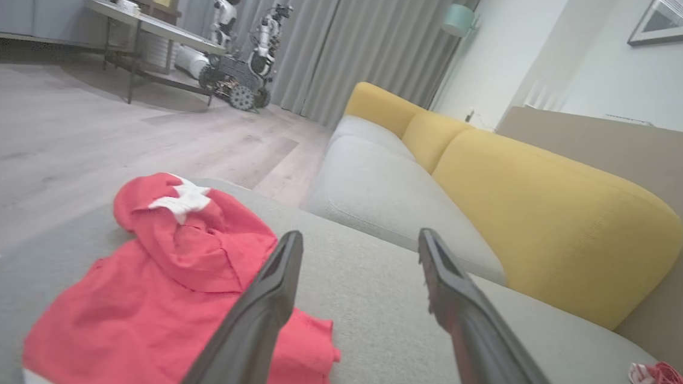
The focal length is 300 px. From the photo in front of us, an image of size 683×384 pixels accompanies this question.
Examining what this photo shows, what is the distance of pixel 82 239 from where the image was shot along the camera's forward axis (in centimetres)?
30.5

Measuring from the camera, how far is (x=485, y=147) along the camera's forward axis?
1.276 meters

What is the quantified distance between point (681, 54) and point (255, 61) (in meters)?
2.820

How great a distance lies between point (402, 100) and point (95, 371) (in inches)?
117.14

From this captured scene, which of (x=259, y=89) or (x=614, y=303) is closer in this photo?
(x=614, y=303)

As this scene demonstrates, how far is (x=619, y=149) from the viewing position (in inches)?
38.48

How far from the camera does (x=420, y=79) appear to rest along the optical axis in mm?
3595

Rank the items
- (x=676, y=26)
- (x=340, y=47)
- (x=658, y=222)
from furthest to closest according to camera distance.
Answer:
(x=340, y=47), (x=676, y=26), (x=658, y=222)

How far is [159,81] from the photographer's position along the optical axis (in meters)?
2.117

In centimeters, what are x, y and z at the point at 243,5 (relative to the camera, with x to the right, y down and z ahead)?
(-108.3, -206.6, 342.6)

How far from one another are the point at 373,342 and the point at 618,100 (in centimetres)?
182.4

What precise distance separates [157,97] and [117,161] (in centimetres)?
111.6

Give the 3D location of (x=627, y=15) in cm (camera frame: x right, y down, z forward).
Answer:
(155.1, -96.6, 150.0)

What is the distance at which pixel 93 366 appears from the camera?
18.1cm

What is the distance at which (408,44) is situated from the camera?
3.490m

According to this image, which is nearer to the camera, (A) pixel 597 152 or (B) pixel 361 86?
(A) pixel 597 152

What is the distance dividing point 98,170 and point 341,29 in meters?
3.108

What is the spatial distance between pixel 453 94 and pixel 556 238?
2.549 m

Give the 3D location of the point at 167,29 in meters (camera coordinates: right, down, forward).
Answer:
(-0.972, -0.910, 1.739)

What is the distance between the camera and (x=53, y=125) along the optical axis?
121.2cm

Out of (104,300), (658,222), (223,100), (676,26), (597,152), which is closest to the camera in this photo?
(104,300)

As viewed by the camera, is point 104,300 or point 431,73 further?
point 431,73

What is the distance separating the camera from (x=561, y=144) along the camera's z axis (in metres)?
1.274
